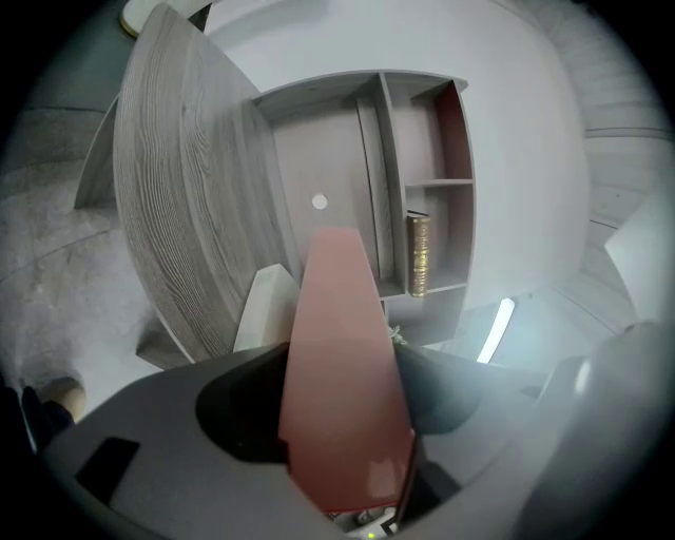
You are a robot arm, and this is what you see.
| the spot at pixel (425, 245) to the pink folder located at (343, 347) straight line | 34.1 cm |
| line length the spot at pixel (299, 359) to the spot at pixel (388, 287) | 44.1 cm |
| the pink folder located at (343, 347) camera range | 10.0 cm |
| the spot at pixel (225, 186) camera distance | 21.6 cm |
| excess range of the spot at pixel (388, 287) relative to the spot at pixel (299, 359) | 40.1 cm |
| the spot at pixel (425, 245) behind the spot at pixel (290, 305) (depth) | 7.2 cm |
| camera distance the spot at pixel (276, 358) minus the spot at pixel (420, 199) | -37.2 cm |
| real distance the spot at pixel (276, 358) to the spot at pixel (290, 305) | 19.6 cm |
